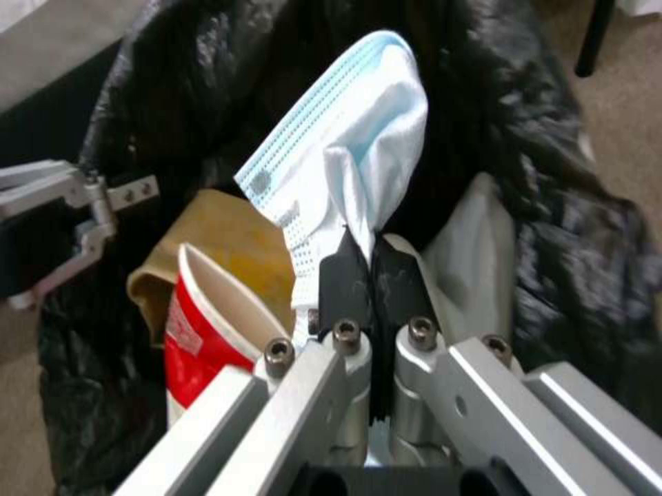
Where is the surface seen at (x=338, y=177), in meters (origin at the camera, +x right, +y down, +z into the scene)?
(0.003, -0.022, 0.139)

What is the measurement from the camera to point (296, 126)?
0.476 ft

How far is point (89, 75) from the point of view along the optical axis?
13.33 inches

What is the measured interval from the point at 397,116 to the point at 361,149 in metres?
0.018

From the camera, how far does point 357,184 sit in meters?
0.139

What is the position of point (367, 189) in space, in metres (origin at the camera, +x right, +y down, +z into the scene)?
(0.015, -0.019, 0.141)

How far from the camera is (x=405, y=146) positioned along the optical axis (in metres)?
0.137

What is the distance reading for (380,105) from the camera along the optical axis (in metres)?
0.135

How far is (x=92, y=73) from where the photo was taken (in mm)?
339

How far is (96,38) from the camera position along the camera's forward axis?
322 mm

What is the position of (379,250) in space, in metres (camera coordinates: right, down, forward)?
(0.019, 0.000, 0.130)

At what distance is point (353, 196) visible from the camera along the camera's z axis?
138mm

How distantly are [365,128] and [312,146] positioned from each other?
23mm

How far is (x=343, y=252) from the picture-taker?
131 mm

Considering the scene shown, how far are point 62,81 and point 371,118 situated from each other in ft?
1.164
